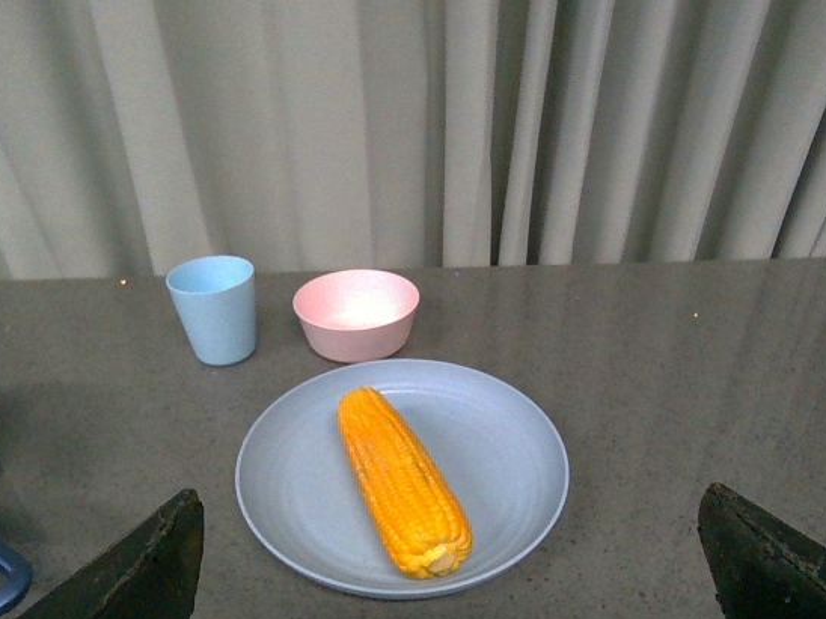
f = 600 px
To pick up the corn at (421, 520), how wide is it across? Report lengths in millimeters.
approx. 49 mm

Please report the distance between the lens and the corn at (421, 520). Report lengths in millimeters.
approx. 345 mm

